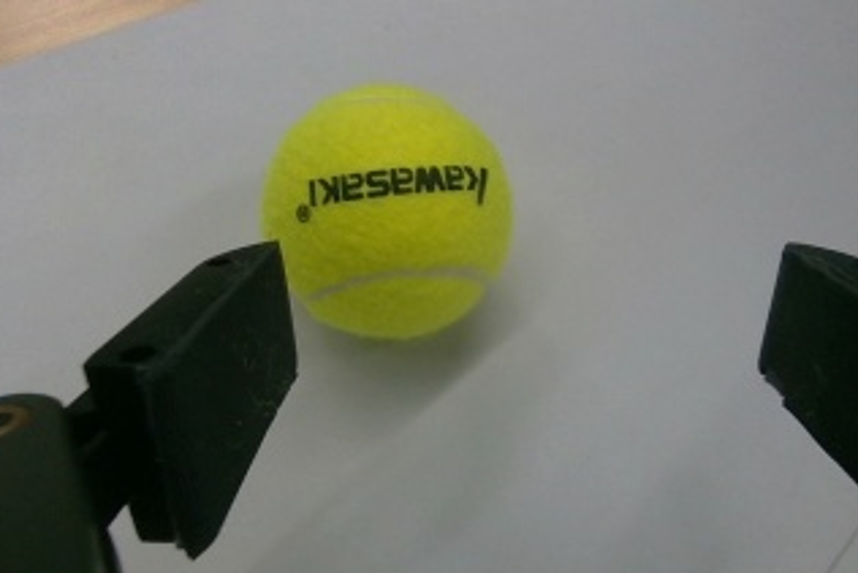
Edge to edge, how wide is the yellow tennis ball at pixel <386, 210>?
2.4 in
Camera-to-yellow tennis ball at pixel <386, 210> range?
5.1 in
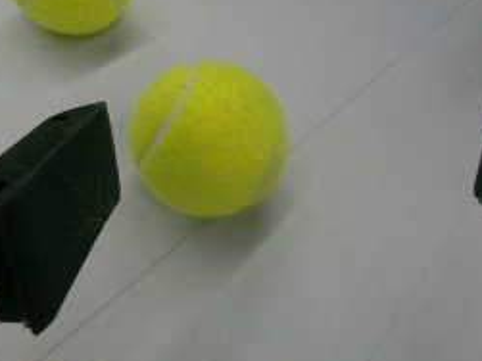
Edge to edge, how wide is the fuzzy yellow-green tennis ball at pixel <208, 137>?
2.4 in
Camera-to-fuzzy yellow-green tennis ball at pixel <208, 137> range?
5.9 in
